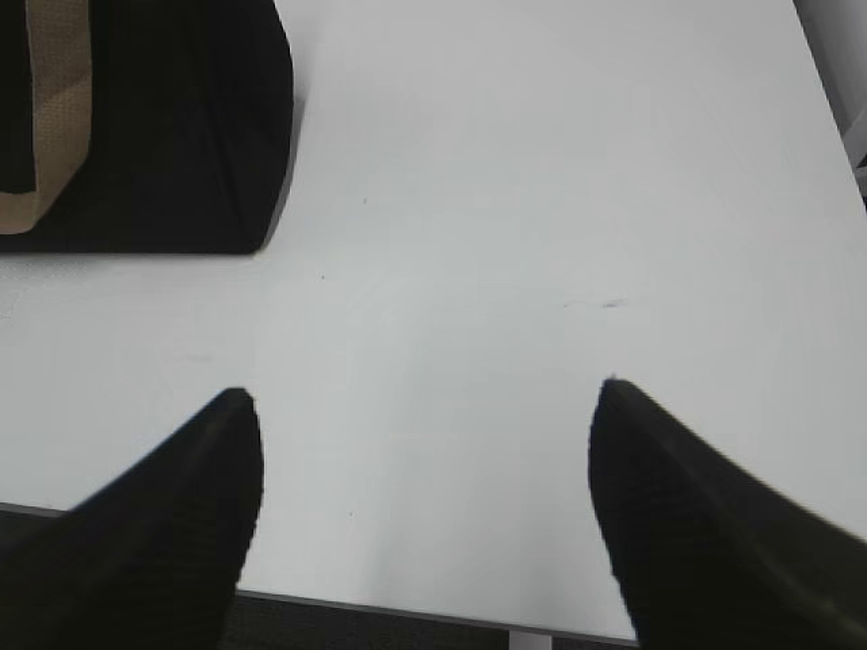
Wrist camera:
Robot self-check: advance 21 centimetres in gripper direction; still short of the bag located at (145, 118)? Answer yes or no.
yes
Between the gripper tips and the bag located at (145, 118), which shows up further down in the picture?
The gripper tips are further down in the picture.
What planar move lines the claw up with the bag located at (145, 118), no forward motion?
Adjust 14.4 centimetres left and 1.5 centimetres up.
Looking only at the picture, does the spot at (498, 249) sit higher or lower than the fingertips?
In the picture, the spot at (498, 249) appears higher than the fingertips.
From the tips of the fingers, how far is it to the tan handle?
Looks like 29.9 centimetres.
